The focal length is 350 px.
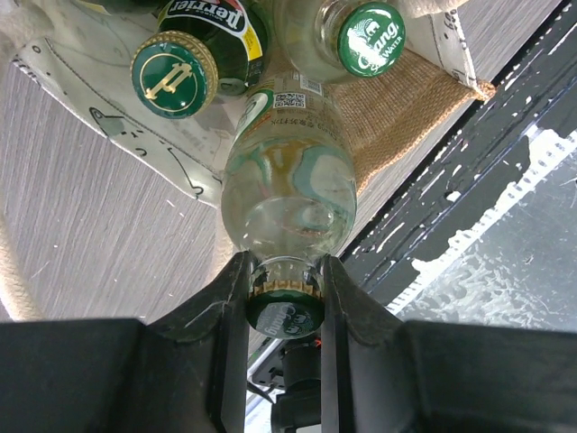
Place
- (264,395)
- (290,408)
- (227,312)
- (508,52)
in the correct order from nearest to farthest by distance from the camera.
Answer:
(227,312) < (508,52) < (290,408) < (264,395)

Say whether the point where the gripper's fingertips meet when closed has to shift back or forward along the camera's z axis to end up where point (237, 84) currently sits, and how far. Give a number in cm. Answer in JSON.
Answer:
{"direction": "forward", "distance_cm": 2.3}

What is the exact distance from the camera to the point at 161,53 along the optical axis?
0.381 ft

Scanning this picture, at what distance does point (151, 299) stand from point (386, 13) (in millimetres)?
414

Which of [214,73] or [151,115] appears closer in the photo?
[214,73]

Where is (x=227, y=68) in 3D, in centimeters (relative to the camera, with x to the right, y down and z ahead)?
(-2.8, -6.9, 16.1)

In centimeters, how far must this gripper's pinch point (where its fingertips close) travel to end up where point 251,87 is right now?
9.4

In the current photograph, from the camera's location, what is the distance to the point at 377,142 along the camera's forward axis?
0.207 m

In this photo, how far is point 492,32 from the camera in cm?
29.6

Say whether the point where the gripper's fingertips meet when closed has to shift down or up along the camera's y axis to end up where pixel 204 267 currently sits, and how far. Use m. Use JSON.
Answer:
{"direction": "down", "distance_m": 0.041}

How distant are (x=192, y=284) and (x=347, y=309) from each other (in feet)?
1.228

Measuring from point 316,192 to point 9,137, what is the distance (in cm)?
31.0

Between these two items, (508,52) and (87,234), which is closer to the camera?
(508,52)

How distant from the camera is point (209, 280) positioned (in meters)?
0.419

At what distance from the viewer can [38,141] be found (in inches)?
12.17

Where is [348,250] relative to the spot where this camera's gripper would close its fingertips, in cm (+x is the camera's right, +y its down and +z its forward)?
(7.4, 2.1, 27.4)

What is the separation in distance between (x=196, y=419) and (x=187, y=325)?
0.018m

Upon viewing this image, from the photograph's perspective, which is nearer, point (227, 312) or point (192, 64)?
point (227, 312)

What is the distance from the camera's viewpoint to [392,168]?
14.33 inches

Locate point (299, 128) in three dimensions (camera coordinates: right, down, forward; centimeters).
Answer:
(0.5, -4.0, 15.8)

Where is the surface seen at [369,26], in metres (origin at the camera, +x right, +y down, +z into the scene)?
(0.030, -0.071, 0.129)

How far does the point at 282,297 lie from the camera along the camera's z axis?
112mm

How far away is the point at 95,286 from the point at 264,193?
36.5 cm

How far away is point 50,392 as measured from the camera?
0.030 metres

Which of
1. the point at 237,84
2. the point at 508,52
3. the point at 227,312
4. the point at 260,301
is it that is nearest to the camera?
the point at 227,312

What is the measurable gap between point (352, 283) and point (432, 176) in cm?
30.7

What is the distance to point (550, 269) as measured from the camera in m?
0.477
